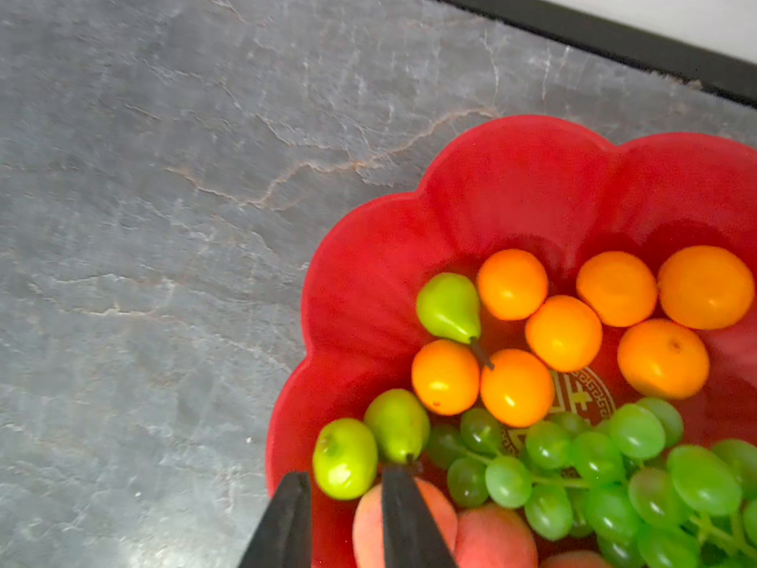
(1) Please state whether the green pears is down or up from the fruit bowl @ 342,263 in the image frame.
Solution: Down.
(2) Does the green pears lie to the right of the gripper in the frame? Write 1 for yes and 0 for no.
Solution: 1
